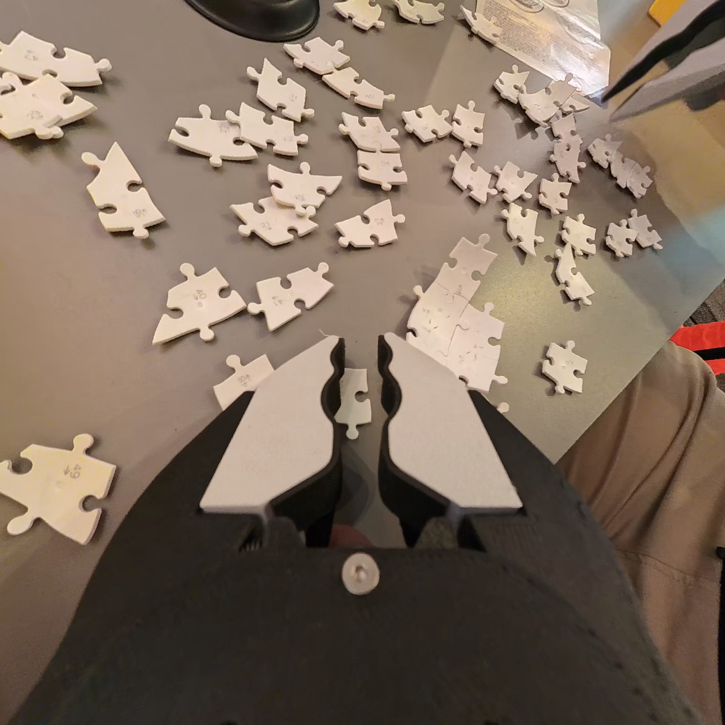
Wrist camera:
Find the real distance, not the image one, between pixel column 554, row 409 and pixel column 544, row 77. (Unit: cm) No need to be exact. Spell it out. thirty centimetres
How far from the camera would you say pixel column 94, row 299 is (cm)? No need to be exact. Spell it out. thirteen centimetres
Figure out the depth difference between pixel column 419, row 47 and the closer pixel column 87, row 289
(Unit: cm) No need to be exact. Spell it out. ten centimetres
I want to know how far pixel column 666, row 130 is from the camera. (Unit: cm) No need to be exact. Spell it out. thirty-two centimetres
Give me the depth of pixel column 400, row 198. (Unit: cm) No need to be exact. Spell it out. nineteen centimetres
